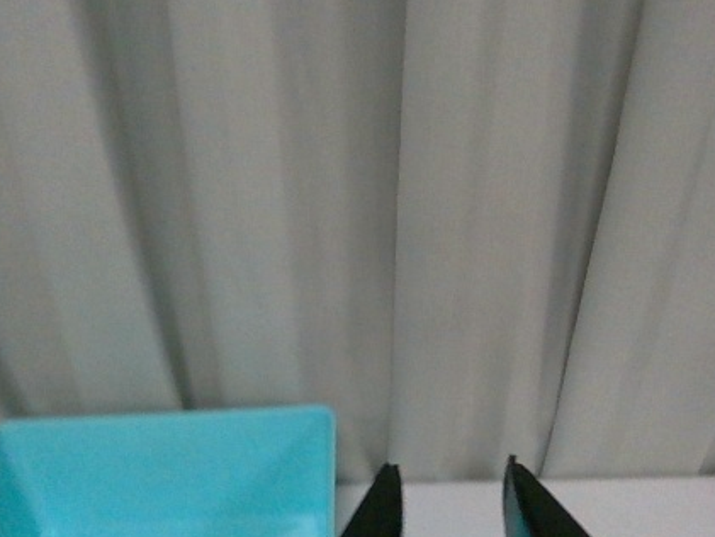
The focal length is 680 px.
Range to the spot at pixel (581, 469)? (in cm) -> approx. 53 cm
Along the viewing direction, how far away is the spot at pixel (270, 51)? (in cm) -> approx. 38 cm
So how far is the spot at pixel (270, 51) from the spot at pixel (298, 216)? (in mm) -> approx. 97 mm
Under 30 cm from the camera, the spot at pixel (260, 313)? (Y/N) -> N
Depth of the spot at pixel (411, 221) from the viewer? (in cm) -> approx. 42 cm
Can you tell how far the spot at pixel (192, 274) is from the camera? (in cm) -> approx. 45 cm
